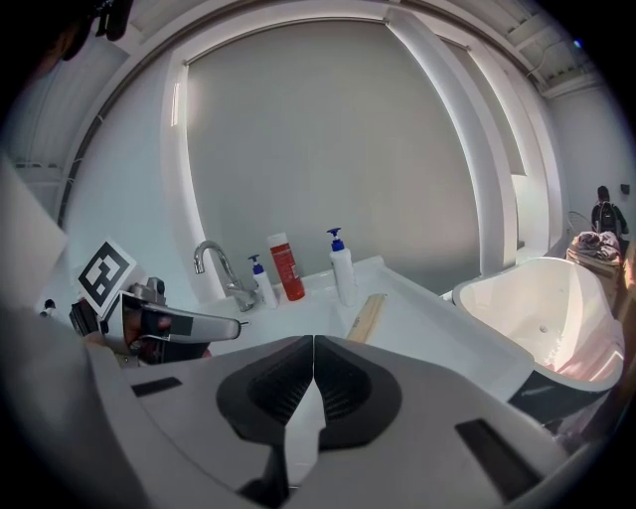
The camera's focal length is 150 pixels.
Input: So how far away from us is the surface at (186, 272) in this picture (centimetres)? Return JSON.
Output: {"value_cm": 54.4}
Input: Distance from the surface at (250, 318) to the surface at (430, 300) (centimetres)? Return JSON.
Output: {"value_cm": 52.0}
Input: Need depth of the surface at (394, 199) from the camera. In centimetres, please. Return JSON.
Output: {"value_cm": 61.8}
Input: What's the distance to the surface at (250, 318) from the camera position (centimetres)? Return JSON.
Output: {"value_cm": 45.8}
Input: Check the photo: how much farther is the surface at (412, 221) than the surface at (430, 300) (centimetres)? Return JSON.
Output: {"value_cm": 35.5}
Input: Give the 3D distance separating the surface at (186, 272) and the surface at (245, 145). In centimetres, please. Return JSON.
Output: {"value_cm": 63.6}
